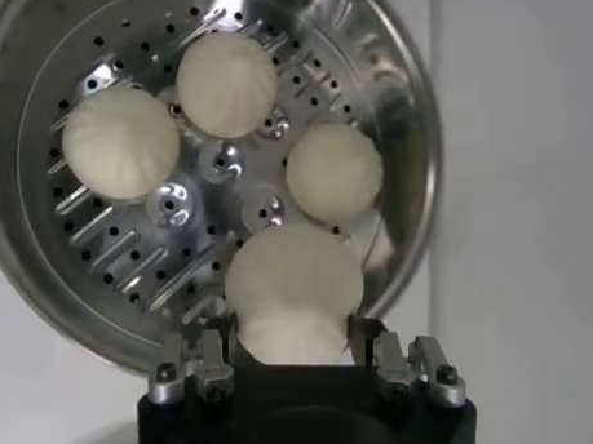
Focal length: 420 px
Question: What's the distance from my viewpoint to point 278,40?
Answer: Approximately 35.0 centimetres.

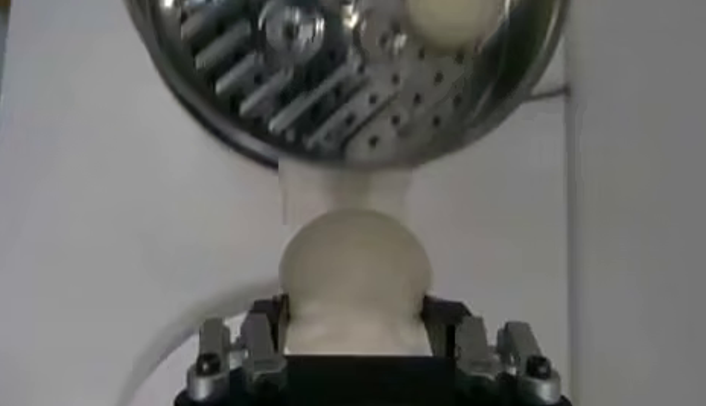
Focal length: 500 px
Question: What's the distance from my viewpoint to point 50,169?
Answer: Approximately 46.0 centimetres.

